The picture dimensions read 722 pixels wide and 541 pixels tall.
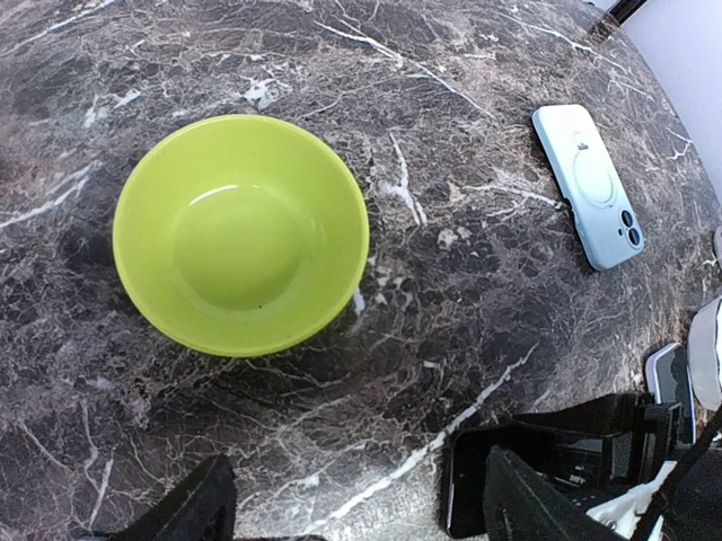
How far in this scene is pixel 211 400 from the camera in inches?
7.16

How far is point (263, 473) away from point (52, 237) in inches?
7.00

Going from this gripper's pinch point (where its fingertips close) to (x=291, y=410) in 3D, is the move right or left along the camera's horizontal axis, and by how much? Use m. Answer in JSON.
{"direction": "left", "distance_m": 0.034}

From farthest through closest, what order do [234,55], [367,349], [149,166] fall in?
1. [234,55]
2. [367,349]
3. [149,166]

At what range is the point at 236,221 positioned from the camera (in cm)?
19.7

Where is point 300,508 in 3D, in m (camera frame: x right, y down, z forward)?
(-0.027, 0.126, 0.178)

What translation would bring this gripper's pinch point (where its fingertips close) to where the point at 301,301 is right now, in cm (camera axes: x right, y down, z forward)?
(-2.6, -4.0, 9.1)

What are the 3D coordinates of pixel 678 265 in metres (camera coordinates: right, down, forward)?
(0.378, -0.008, 0.338)

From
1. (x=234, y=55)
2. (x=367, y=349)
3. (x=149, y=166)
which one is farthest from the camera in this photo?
(x=234, y=55)

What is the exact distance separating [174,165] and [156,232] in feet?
0.110

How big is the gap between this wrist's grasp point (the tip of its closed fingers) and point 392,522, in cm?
13.2

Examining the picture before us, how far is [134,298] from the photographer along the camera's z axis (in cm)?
13.7

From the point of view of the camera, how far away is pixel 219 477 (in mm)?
81

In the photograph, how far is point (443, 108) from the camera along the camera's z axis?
11.06 inches

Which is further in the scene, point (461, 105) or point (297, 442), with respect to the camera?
point (461, 105)

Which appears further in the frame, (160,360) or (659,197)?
(659,197)

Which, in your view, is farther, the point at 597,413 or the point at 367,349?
the point at 367,349

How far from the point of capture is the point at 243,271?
0.193m

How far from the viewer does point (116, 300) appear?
0.180 metres

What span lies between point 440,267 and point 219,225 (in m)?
0.135

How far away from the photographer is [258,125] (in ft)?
0.576

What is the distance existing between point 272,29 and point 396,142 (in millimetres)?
136

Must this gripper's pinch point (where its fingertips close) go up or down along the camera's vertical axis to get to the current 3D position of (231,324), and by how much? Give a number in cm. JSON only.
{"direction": "up", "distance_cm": 2.9}

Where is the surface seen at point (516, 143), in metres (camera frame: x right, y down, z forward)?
(0.139, -0.108, 0.295)

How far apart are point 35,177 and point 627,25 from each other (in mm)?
986

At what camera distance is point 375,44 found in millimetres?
282
